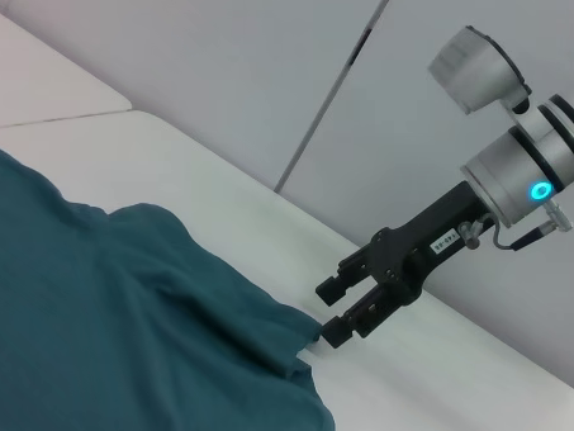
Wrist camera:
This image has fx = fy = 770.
For the log: distance between the point at (370, 209) and the point at (167, 407)?
[A] 43.3 cm [B] 28.4 cm
[A]
How far does the point at (88, 165) lie from the point of view of this shot?
[A] 19.2 cm [B] 65.7 cm [C] 35.5 cm [D] 121.5 cm
[B]
camera to the point at (167, 407) distance pls
[A] 88.8 cm [B] 20.1 cm [C] 42.3 cm [D] 186.5 cm
[C]
Please report the distance between the lens and the point at (513, 95).
[A] 24.0 cm [B] 11.6 cm [C] 5.6 cm [D] 49.7 cm
[D]
Measured from the camera, is the point at (166, 270) farther than the point at (370, 209)?
[A] No [B] Yes
[A]
Tell me the distance between the point at (513, 95) and the point at (166, 270).
[A] 17.9 cm [B] 25.9 cm [C] 37.5 cm
[B]
